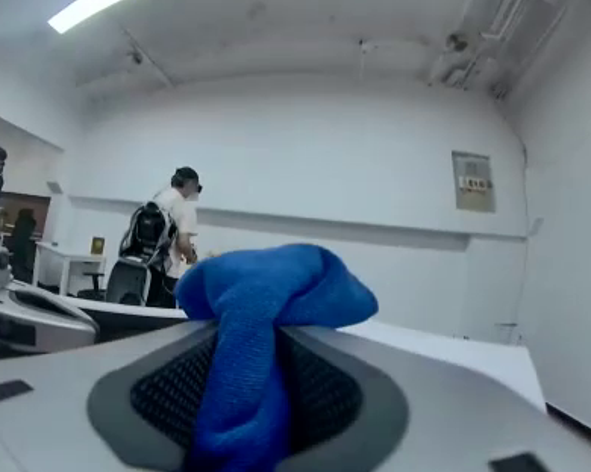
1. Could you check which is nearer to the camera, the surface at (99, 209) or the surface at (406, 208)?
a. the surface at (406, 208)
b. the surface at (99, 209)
a.
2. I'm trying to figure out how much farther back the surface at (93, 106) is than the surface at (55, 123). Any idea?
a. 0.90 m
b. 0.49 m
b.
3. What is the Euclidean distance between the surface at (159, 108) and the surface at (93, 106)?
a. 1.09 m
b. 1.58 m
b.
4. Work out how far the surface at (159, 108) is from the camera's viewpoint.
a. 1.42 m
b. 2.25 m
b.
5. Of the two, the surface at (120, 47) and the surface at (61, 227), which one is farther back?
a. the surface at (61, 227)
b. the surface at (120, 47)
a.
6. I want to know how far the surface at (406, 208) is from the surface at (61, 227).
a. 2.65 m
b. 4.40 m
b.
